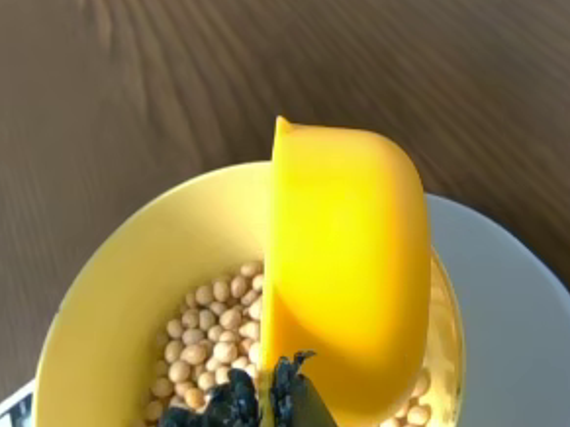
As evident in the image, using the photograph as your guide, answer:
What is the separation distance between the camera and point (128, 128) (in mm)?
353

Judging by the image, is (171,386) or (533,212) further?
(533,212)

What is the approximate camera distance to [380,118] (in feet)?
0.983

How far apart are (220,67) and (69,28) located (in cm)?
14.2

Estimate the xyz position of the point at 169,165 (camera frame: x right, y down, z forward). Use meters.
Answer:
(-0.060, -0.025, 0.326)

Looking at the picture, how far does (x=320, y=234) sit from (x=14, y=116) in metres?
0.343

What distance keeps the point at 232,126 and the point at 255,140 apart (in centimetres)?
1.8

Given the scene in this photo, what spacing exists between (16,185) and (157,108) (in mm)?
94

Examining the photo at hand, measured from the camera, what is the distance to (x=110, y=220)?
320 millimetres

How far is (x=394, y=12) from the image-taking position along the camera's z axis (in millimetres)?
333

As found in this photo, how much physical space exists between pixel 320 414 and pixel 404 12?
28.7cm

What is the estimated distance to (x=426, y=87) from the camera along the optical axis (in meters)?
0.301

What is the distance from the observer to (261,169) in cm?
19.3

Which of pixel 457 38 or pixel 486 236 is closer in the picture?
pixel 486 236

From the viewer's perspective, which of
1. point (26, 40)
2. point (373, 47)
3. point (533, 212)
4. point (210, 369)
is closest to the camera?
point (210, 369)

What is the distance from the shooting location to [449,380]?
0.149m

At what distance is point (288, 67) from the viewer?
1.104 ft

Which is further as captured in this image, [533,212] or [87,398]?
[533,212]

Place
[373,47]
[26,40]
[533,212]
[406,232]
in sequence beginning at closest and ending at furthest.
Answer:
1. [406,232]
2. [533,212]
3. [373,47]
4. [26,40]

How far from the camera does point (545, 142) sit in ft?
0.873

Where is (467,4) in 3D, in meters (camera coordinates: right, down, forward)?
(0.090, -0.104, 0.320)

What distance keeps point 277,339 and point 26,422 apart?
0.633 ft

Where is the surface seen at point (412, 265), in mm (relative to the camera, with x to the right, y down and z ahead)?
(22, 9, 112)
